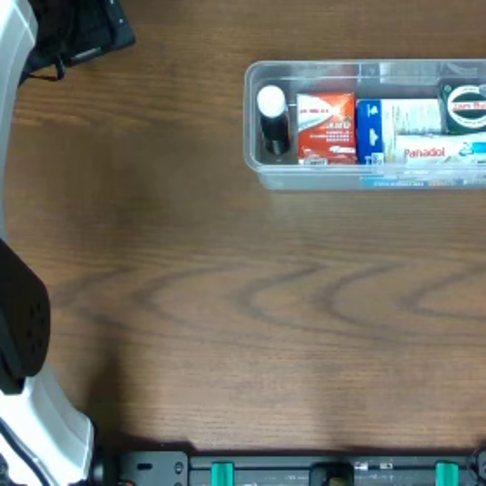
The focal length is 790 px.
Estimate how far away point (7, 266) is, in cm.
46.5
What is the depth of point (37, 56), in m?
0.709
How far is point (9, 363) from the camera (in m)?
0.484
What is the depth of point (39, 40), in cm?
65.7
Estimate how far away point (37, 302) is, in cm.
51.8
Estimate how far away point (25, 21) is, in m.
0.537
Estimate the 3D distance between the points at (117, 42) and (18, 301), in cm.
32.8
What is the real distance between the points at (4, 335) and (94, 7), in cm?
35.5
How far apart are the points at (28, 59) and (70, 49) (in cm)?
3.8
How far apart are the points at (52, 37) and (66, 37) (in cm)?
2.0
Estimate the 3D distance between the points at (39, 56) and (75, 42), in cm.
3.5
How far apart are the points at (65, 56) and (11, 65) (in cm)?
19.1
